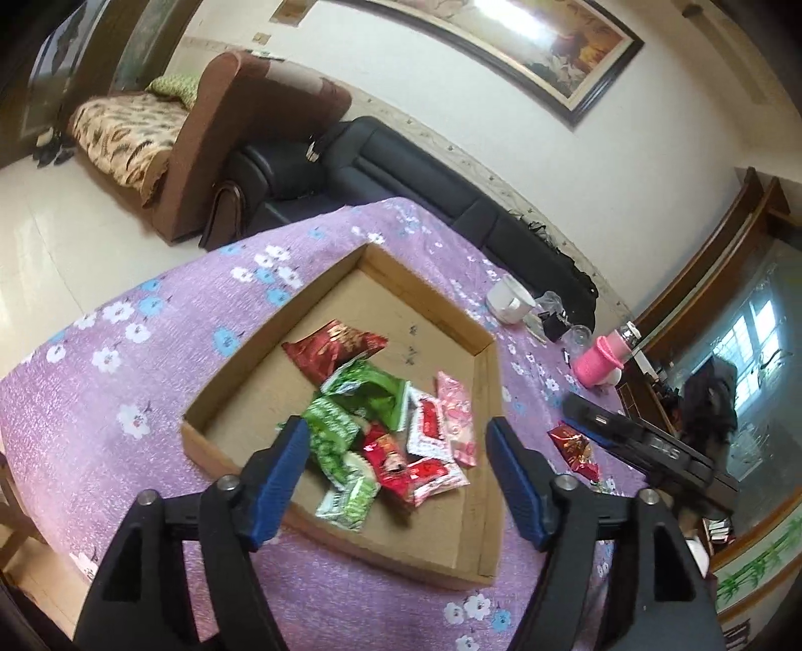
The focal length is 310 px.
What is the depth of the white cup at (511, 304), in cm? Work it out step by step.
Real size ≈ 7.7 cm
Edges: (493, 286), (524, 316)
Apparent size = √((524 − 493)² + (316 − 286)²) = 43 px
Depth = focal length × real size ÷ apparent size = 310 × 7.7 ÷ 43 = 55.5 cm
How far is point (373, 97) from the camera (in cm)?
141.3
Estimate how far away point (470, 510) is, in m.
0.210
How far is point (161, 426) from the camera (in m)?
0.126
